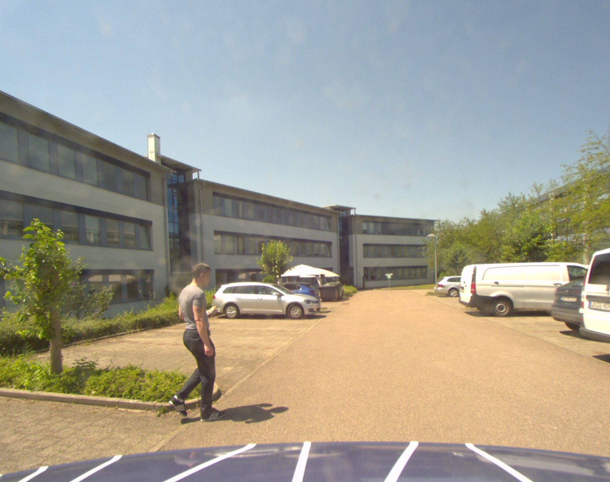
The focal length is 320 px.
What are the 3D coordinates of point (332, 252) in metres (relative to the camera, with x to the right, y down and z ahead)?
(3.49, 1.47, 39.71)

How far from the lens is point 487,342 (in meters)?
7.27

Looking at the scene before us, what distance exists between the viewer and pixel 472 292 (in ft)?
36.3

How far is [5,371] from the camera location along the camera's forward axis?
4757 millimetres

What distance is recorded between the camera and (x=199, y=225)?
83.4 ft

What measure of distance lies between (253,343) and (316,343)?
1.70 meters

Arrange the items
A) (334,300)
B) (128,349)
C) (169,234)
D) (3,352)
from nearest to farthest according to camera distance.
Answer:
(3,352), (128,349), (334,300), (169,234)

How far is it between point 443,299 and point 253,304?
14.5 meters

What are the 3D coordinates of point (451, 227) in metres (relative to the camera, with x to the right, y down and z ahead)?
(17.40, -1.42, 37.70)

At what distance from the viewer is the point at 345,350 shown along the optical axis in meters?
7.00

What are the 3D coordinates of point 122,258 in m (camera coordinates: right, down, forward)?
(-10.72, 1.08, 18.73)

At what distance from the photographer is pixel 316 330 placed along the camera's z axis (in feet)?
32.2

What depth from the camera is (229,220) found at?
27.8 meters

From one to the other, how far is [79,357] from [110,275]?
12418 millimetres

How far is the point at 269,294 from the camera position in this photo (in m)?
13.9

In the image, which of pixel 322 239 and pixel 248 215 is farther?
pixel 322 239

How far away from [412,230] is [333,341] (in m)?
42.4

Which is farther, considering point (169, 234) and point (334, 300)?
point (169, 234)

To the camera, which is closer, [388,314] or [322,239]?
[388,314]

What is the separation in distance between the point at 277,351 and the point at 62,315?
22.5ft

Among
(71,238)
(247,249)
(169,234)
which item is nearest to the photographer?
(71,238)

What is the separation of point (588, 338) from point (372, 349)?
12.5 ft

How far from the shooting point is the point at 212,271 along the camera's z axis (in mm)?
25881
